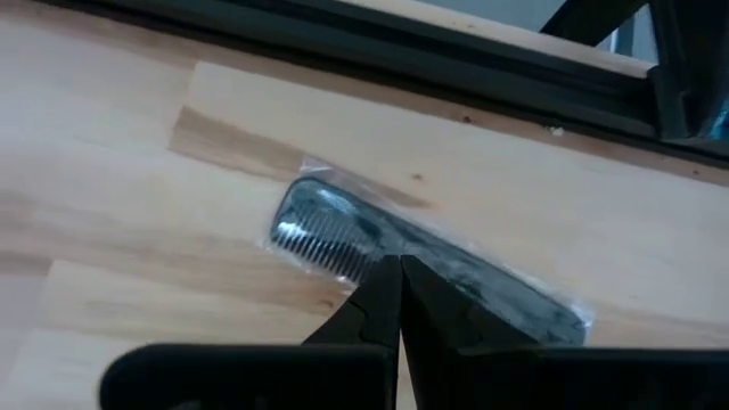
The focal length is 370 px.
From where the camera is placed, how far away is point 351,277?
5.53 inches

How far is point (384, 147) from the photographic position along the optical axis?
0.497ft

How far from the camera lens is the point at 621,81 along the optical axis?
0.15 metres

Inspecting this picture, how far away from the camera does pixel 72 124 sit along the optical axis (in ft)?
0.46

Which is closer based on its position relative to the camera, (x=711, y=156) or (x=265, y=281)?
(x=265, y=281)

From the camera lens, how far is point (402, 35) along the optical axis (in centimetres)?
14.4

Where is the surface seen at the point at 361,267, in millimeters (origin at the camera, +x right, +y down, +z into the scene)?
(-1, 23, 142)

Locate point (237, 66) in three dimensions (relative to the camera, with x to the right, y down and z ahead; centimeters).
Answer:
(-5.2, -5.8, 15.2)

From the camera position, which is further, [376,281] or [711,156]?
[711,156]

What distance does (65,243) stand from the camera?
0.13 metres

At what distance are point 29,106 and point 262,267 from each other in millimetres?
110

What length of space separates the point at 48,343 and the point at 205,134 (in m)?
0.09

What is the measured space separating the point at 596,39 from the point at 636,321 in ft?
0.44

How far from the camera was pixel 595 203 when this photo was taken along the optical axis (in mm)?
155

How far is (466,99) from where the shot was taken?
155mm

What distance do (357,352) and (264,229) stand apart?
11.3 centimetres

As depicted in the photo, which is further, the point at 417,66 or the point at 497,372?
the point at 417,66
